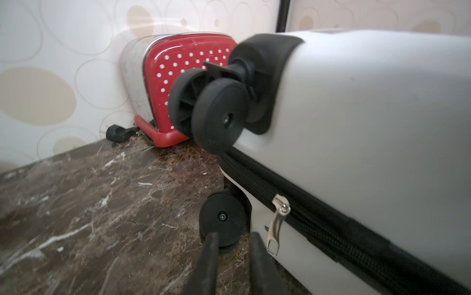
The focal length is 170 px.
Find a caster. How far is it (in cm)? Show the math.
Pixel: (223, 217)
Edge pixels: (200, 209), (243, 232)
Span in the image = sqrt((243 - 200)^2 + (232 - 209)^2) = 49 px
Physical span: about 5.7 cm
Depth = focal length * physical span / span in the image = 170 * 5.7 / 49 = 19.8 cm
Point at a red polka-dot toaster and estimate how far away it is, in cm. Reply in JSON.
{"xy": [156, 57], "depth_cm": 28.2}
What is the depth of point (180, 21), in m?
0.441
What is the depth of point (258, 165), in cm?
15.6
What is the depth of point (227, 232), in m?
0.192
